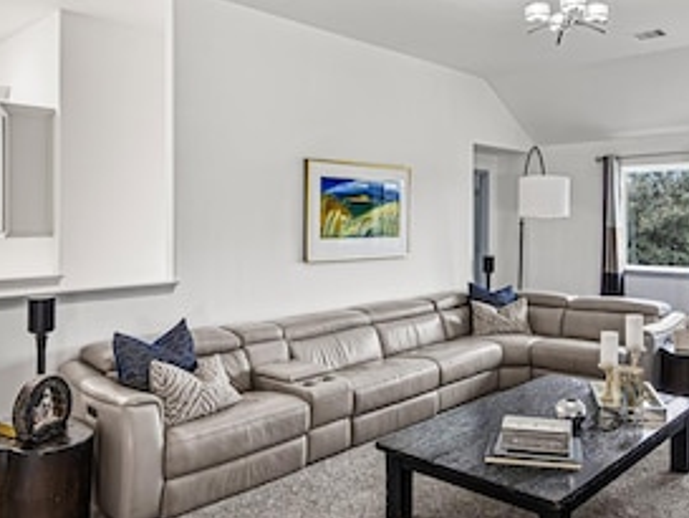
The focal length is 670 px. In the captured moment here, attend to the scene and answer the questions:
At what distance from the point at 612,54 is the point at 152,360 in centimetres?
441

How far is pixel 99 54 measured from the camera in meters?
5.10

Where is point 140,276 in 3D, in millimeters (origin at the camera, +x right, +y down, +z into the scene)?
(-1457, 105, 5212)

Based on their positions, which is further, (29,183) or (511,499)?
(29,183)

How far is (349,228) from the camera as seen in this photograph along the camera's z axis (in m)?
5.42

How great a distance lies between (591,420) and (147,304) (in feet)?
8.82

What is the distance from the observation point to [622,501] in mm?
3254

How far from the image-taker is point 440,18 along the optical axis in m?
4.76

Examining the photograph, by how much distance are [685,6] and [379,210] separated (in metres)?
2.81

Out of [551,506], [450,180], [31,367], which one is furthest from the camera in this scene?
[450,180]

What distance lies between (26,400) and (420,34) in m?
3.71

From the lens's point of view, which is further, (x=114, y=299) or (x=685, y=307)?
(x=685, y=307)

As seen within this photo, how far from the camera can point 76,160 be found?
506 cm

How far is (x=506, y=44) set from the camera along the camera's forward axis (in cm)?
535

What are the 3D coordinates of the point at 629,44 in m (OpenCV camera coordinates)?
(2.34, -1.76, 5.05)

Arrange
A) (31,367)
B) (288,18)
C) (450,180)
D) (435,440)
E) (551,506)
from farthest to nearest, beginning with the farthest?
(450,180)
(288,18)
(31,367)
(435,440)
(551,506)

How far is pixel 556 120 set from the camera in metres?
7.05

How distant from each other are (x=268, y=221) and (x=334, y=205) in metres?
0.63

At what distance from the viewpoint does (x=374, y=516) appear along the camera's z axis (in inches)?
129

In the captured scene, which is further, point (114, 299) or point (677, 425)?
point (114, 299)

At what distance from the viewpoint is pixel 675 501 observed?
127 inches

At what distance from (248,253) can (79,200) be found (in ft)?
4.34

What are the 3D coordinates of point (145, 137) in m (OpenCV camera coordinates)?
(-1.48, -0.96, 5.35)
